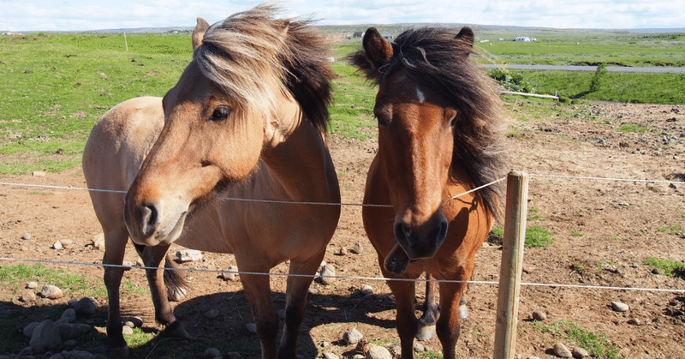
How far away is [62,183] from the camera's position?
7027 mm

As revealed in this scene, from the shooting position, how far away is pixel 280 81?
7.70ft

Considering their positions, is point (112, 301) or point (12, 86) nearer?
point (112, 301)

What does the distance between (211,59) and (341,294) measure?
3.03 metres

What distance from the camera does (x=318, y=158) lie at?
106 inches

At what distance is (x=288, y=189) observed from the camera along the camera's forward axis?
263cm

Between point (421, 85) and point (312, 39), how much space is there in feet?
2.79

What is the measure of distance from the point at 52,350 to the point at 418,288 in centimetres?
336

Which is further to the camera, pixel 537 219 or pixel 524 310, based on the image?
pixel 537 219

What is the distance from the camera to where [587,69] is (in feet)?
111

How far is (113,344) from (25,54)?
23.0m

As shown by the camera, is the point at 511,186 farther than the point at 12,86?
No

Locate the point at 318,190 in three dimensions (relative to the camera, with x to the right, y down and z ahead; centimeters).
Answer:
(-15, 7, 274)

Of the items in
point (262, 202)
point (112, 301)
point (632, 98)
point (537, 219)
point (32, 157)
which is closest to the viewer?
point (262, 202)

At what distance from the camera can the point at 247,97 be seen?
201 centimetres

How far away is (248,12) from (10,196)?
6434 mm

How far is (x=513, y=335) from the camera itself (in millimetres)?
2088

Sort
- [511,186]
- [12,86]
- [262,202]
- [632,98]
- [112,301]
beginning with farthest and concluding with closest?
[632,98] → [12,86] → [112,301] → [262,202] → [511,186]

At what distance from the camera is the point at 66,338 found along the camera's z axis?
3.45 metres

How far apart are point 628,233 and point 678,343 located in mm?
2164

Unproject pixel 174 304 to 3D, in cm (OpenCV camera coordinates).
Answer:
(-170, 127, 422)

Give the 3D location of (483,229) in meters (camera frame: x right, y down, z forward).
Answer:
(0.95, 0.33, 2.80)

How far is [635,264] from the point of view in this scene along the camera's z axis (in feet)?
14.4
